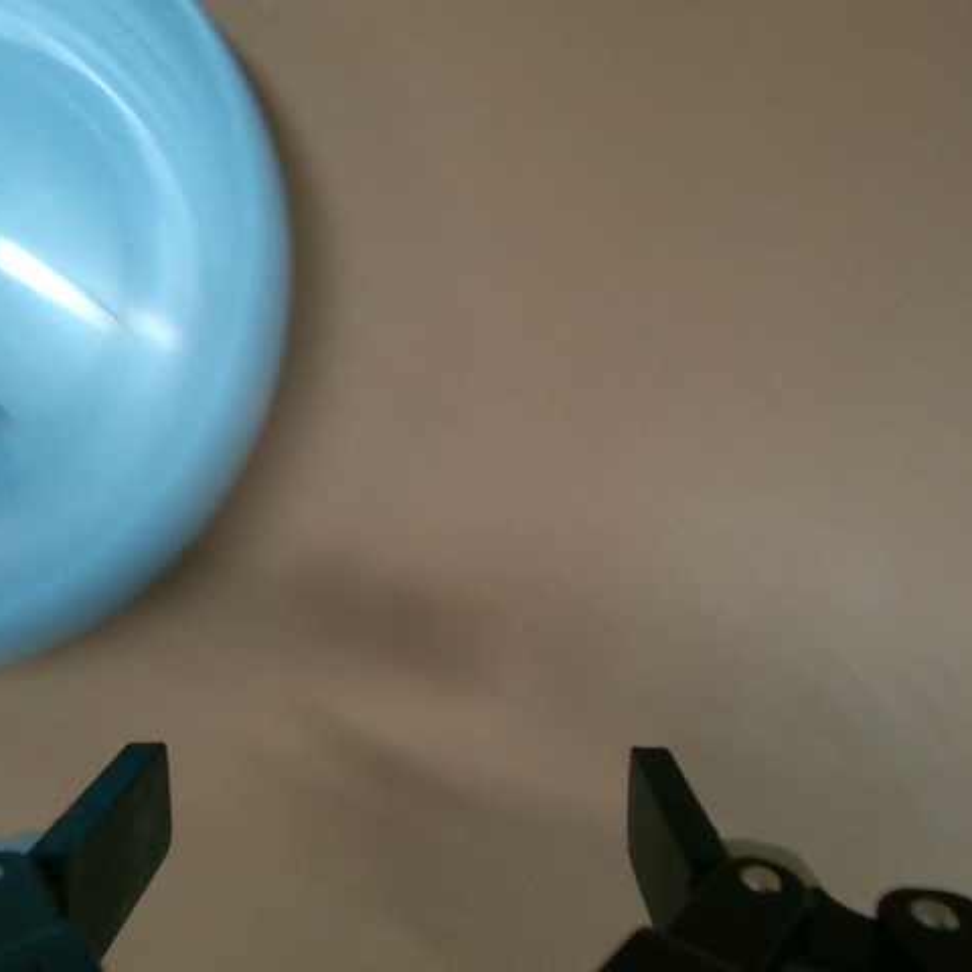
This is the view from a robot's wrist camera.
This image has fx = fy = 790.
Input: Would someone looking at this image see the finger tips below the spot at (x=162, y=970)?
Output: no
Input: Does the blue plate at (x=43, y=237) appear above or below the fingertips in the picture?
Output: above
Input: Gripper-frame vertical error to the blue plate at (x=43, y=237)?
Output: up: 0.126 meters
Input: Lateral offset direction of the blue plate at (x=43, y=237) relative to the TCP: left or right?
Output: left
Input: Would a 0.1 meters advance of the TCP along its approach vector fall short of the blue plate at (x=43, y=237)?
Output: no
